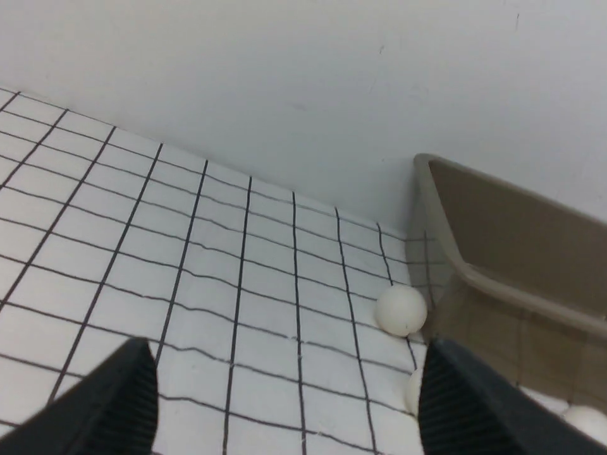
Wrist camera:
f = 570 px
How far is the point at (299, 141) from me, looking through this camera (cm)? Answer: Roughly 59.0 cm from the viewpoint.
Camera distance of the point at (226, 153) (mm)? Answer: Around 597 mm.
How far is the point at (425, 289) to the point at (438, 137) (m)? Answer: It's about 0.180 m.
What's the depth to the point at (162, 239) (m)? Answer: Maybe 0.452 m.
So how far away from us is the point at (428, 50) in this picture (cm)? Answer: The depth is 54.6 cm.
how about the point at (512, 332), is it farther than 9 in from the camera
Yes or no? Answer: Yes
